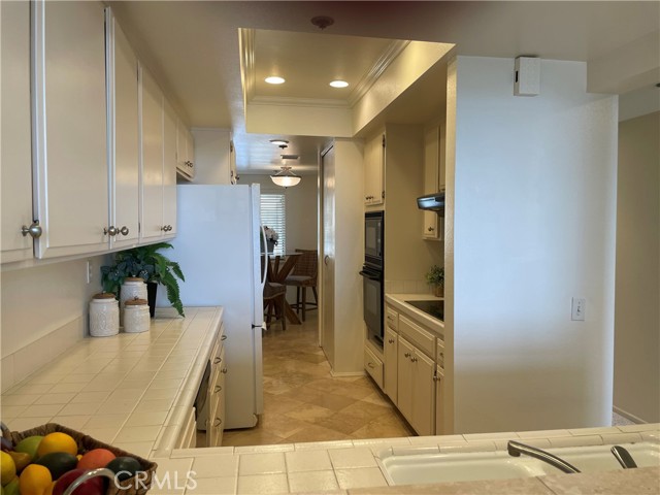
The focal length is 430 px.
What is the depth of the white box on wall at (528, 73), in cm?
202.5
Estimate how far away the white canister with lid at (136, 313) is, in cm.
221.5
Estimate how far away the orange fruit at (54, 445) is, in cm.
77.2
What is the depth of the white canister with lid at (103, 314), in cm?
206.1
